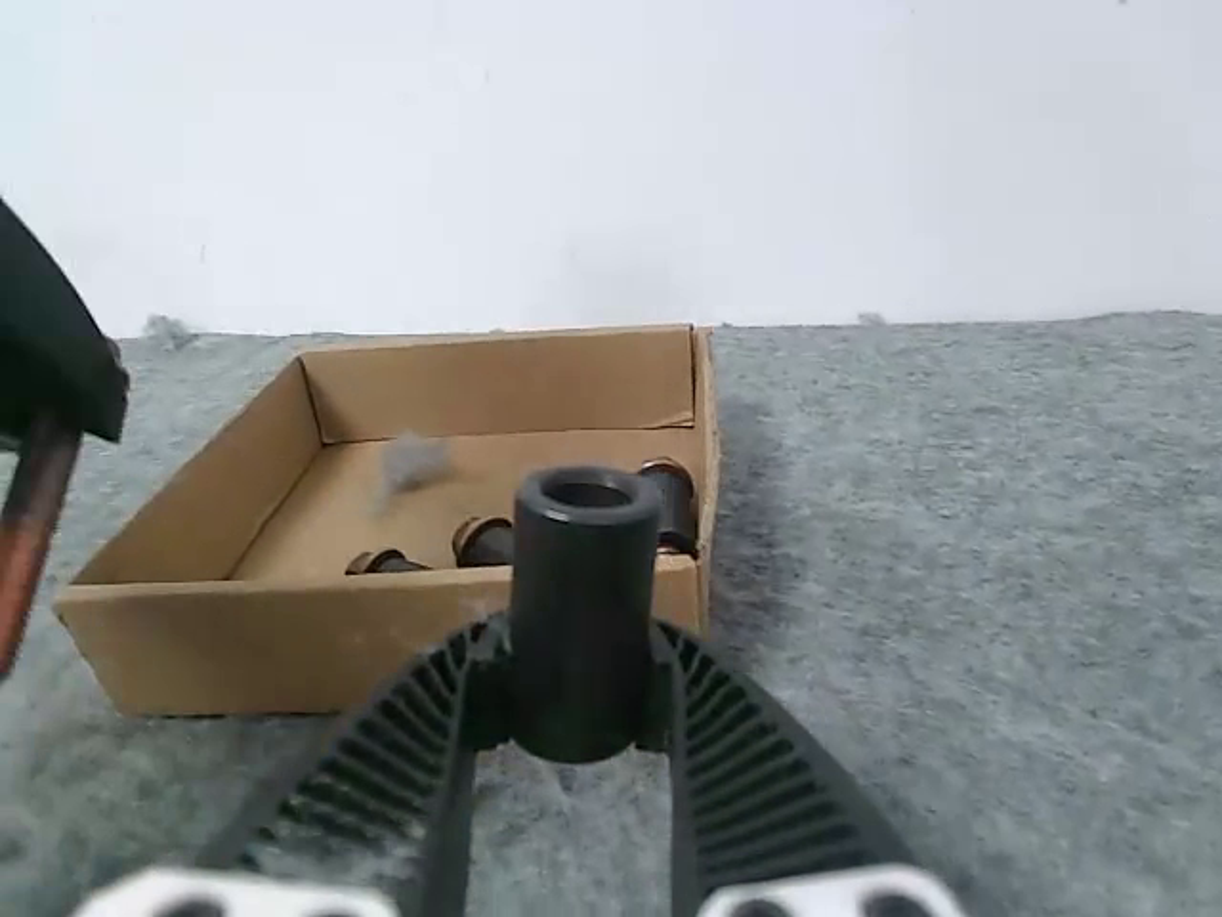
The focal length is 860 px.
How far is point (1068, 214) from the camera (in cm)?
37.2
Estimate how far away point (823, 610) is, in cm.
23.4
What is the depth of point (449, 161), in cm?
43.2
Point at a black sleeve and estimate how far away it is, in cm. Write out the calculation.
Position in the image: (583, 612)
Edge pixels: (574, 763), (590, 466)
Size in the image = sqrt((590 - 574)**2 + (763 - 466)**2) = 297 px
True size ~ 3.9 cm
Distance from the camera = focal length * true size / size in the image = 860 * 3.9 / 297 = 11.3 cm
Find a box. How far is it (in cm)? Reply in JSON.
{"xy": [380, 631], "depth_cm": 20.4}
